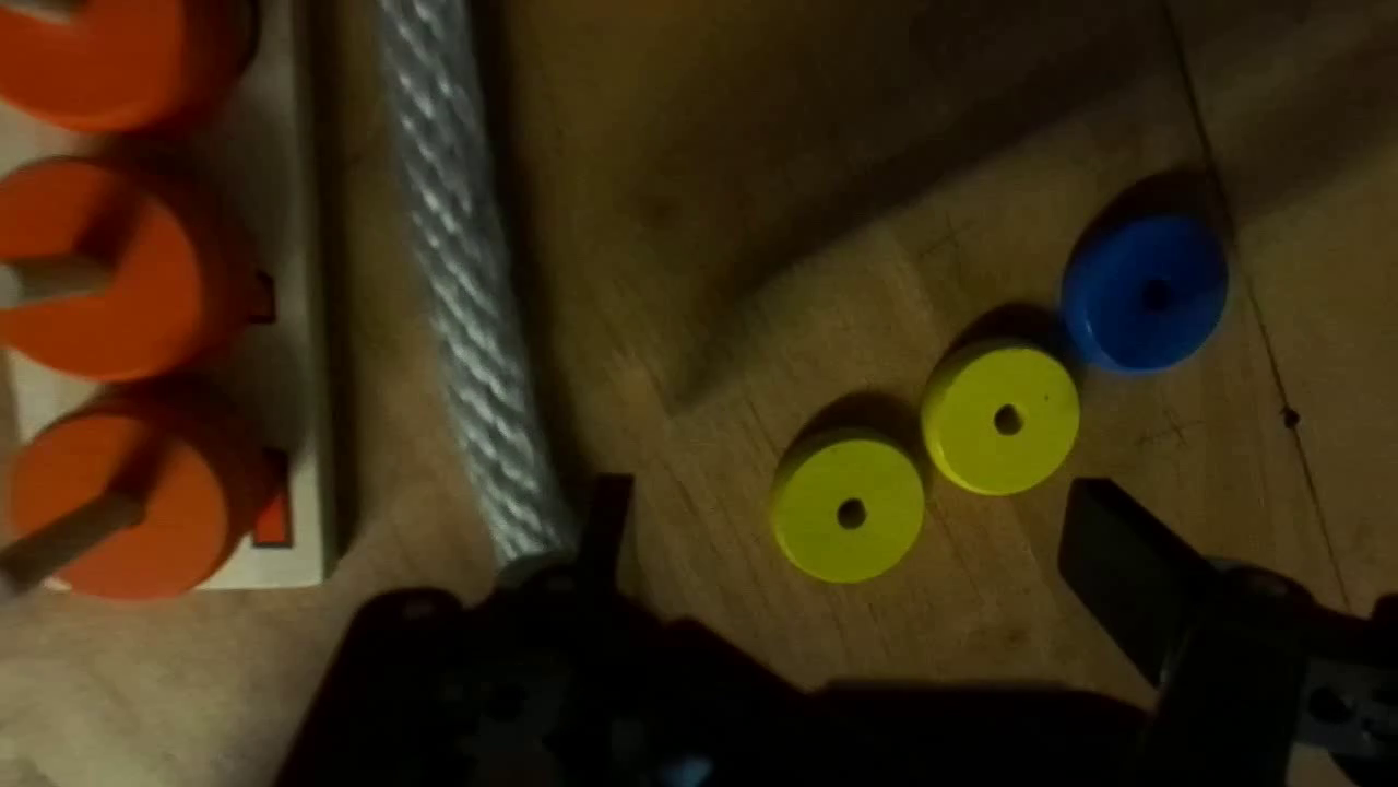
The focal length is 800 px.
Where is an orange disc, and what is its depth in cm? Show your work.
Pixel: (109, 214)
Endpoints: (128, 172), (128, 379)
Apparent size = 379 - 172 = 207 px
Real size: about 3.4 cm
Depth = focal length * real size / apparent size = 800 * 3.4 / 207 = 13.1 cm
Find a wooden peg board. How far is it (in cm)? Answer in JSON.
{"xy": [255, 154], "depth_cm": 14.8}
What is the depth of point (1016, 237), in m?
0.182
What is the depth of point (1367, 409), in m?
0.203
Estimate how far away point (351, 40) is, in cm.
15.6
